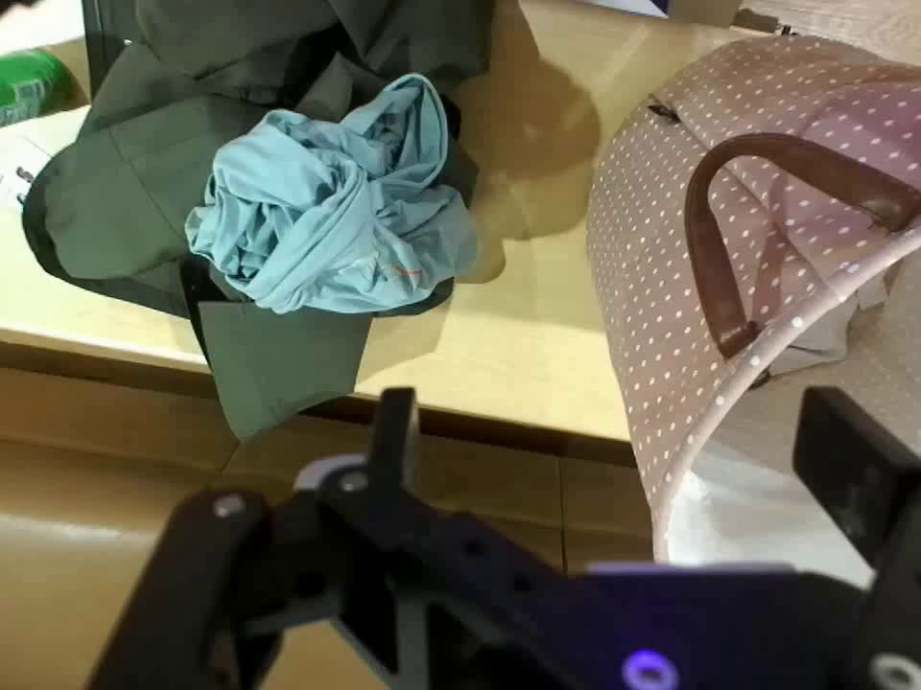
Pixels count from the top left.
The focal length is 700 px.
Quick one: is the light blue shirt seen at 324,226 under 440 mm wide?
yes

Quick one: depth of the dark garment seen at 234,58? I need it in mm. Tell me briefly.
598 mm or so.

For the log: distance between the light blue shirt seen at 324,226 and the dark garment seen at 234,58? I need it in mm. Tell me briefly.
Just about 199 mm.

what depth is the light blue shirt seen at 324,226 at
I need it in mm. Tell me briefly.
518 mm, roughly.

